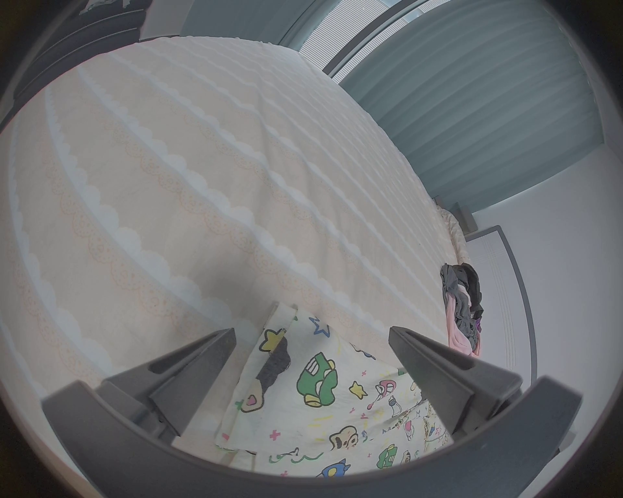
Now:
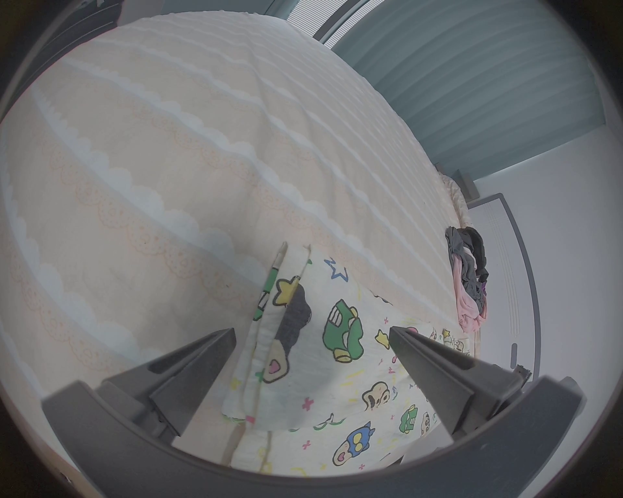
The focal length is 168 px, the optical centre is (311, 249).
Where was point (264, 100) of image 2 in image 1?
[267, 154]
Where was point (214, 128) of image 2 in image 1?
[217, 190]
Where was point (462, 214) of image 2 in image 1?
[460, 248]
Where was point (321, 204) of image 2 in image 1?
[312, 265]
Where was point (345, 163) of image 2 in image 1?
[341, 217]
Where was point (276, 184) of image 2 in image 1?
[272, 249]
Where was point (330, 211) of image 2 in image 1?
[320, 270]
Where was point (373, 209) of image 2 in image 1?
[364, 262]
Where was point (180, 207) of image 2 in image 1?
[185, 274]
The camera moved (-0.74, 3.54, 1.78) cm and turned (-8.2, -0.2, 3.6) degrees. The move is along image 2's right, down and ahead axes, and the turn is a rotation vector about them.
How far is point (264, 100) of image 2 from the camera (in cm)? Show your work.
In image 1: (267, 154)
Lens distortion: too large to triangulate
Estimated depth ≈ 15.8 cm
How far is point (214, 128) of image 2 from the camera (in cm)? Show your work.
In image 1: (217, 190)
Lens distortion: too large to triangulate
Estimated depth ≈ 11.4 cm
